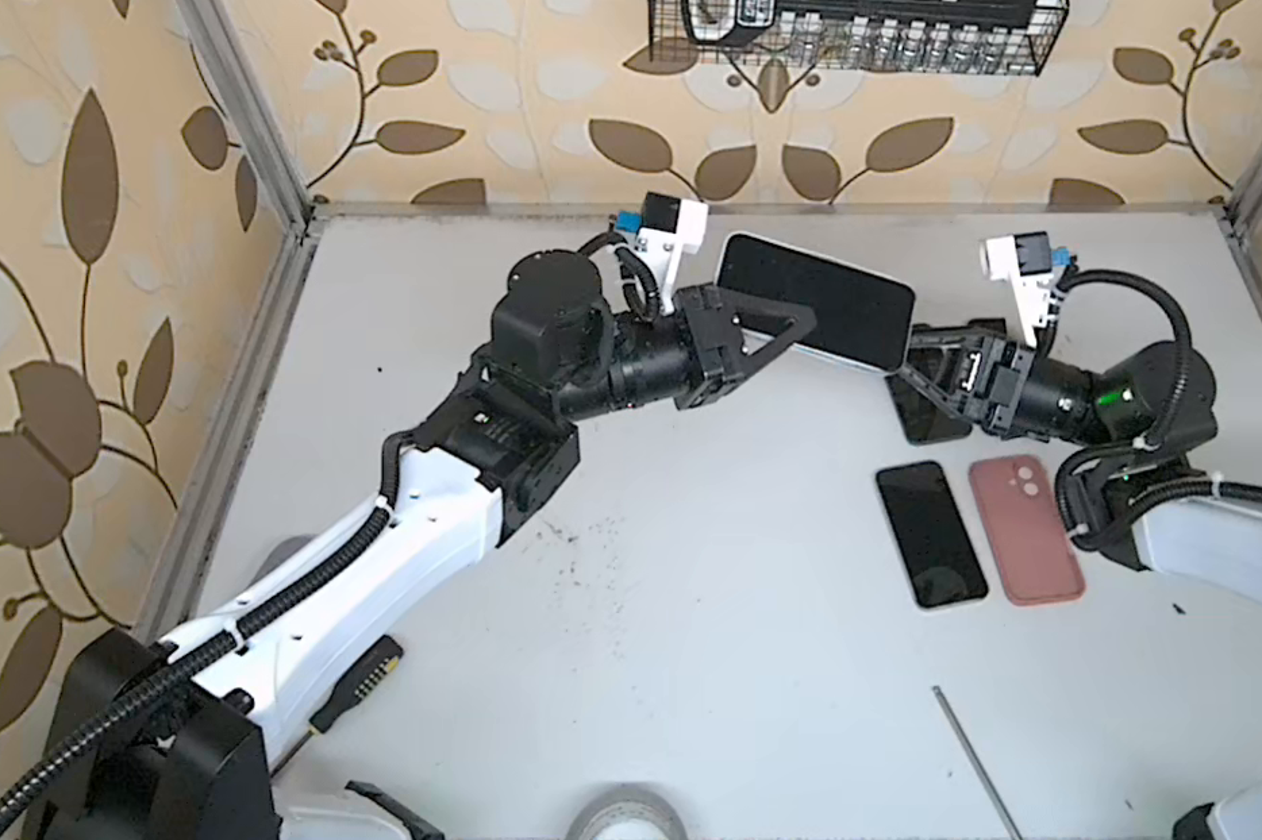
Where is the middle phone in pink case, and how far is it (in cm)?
(939, 562), 93.3 cm
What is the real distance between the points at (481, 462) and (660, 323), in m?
0.157
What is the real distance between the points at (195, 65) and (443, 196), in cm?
30.8
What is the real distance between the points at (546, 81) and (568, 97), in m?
0.032
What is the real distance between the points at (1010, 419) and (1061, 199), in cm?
64.0
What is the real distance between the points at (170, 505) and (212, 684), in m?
0.671
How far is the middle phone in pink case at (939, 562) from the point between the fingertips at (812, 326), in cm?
34.9
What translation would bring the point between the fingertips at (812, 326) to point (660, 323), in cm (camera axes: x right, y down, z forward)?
-10.7, -0.2, -4.0
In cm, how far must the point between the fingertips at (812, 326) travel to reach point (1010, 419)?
15.1
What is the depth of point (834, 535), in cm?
95.1
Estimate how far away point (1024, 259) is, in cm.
72.8
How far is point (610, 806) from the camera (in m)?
0.769
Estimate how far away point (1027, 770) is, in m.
0.827
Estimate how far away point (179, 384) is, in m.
1.021
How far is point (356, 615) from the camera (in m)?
0.484
